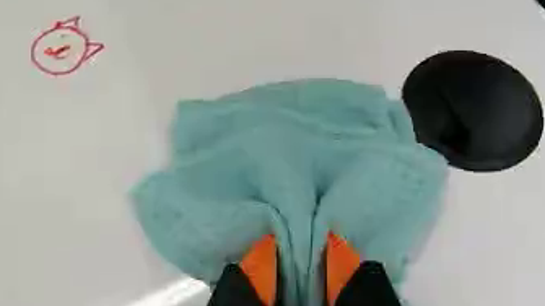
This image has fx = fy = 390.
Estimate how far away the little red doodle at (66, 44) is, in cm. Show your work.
Actual size ≈ 4.0 cm
Edges: (38, 68), (84, 31)
Apparent size = √((84 − 38)² + (68 − 31)²) = 59 px
Distance from the camera = focal length × actual size ÷ apparent size = 390 × 4.0 ÷ 59 = 26.4 cm
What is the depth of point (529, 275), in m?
0.212
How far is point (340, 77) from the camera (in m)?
0.259
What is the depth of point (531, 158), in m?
0.238
